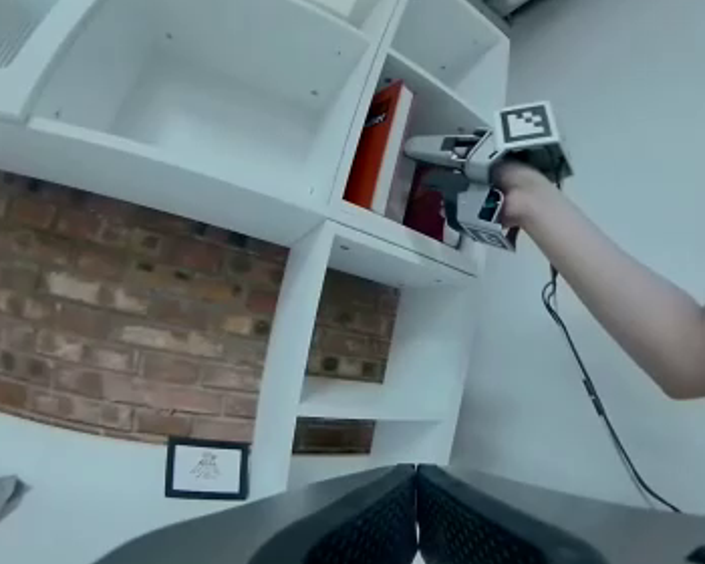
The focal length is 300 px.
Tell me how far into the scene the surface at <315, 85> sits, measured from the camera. 590 millimetres
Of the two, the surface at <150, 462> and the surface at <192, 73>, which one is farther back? the surface at <192, 73>
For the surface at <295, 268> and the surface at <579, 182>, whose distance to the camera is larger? the surface at <579, 182>
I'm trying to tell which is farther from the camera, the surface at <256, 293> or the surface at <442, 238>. the surface at <256, 293>
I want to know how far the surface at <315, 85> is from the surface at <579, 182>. 731 millimetres
